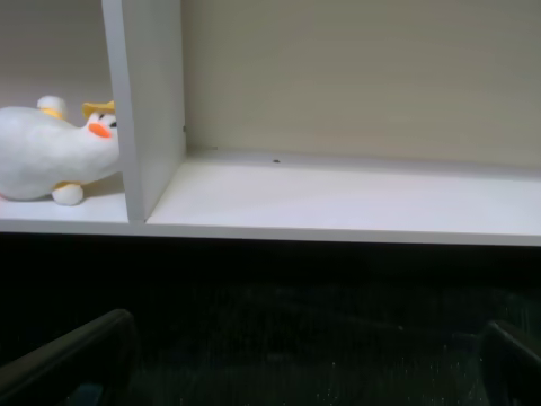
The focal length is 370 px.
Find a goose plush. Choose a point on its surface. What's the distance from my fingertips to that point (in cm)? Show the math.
Where the fingertips would meet: pixel (313, 320), depth ~ 9.9 cm
Goose plush: pixel (40, 156), depth ~ 28.7 cm
Ahead = object depth - fingertip depth = 28.7 - 9.9 = 18.8 cm
Right of the fingertips ~ -21.4 cm
Down from the fingertips ~ -7.0 cm
Straight-line distance = sqrt(ahead**2 + right**2 + down**2) = sqrt(18.8**2 + (-21.4)**2 + (-7.0)**2) = 29.3 cm
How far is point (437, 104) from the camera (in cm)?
48.3
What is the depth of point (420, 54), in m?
0.451
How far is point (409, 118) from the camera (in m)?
0.489
